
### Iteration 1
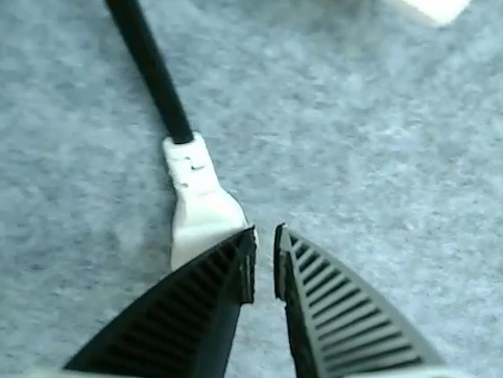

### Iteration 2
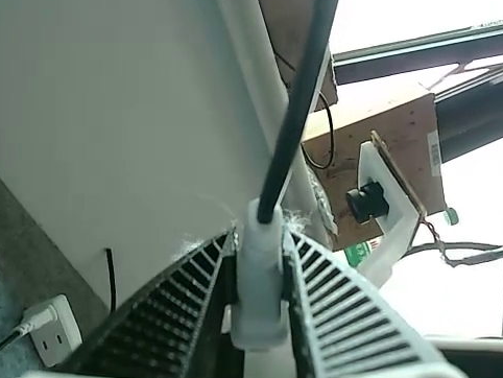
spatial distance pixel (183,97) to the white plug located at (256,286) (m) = 0.348
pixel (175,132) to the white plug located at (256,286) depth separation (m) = 0.345
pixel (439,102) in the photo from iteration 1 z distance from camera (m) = 0.096
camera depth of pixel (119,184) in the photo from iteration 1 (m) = 0.111
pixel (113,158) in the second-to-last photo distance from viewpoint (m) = 0.106
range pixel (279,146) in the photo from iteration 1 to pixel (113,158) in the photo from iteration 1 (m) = 0.037
